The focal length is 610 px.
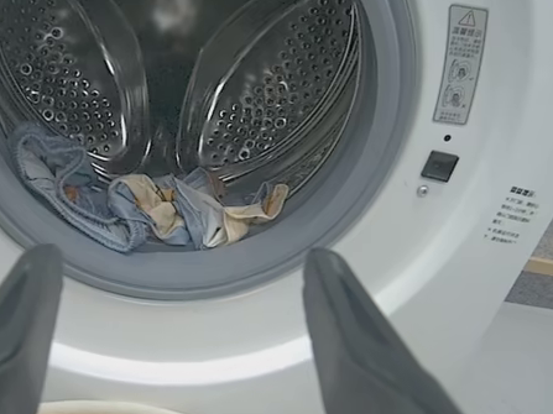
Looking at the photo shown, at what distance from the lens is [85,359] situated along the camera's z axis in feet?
1.698

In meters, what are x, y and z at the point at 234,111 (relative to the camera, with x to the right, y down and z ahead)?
(-0.055, -0.119, 0.767)

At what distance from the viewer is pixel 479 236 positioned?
48.6 cm

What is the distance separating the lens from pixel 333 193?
1.580 feet

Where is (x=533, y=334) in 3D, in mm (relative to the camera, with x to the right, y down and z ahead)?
(491, 247, 1242)

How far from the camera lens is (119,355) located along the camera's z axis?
1.726 ft

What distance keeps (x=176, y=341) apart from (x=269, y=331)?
8.1 centimetres

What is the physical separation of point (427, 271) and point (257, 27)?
377 millimetres

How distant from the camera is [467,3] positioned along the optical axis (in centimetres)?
41.3

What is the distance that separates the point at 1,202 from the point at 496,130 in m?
0.374

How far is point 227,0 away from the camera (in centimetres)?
70.9

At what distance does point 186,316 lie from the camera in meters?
0.518

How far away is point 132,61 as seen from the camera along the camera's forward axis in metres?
0.719

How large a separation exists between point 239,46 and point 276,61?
49 mm

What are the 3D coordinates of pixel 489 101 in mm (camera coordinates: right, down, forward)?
(148, -74, 449)

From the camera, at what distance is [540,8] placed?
0.404m
